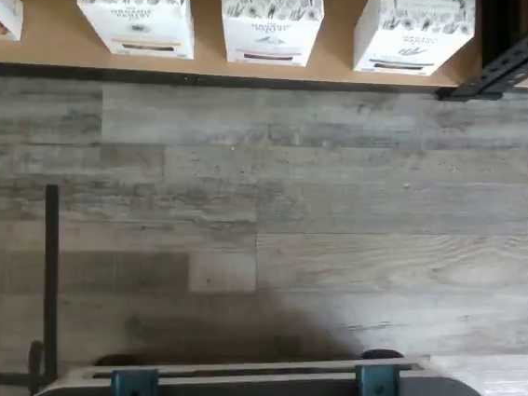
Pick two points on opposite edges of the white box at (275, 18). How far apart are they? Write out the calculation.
Actual size ≈ 12.0 cm
Edge pixels: (223, 18), (322, 18)
Size in pixels = 322 - 223 = 99 px
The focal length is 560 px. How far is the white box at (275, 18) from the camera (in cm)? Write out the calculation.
Distance from the camera = focal length × actual size / size in pixels = 560 × 12.0 / 99 = 67.9 cm
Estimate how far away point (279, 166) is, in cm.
91.7
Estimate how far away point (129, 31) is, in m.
0.74
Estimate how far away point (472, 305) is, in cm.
93.5
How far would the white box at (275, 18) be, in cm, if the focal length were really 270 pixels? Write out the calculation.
Distance from the camera = focal length × actual size / size in pixels = 270 × 12.0 / 99 = 32.7 cm
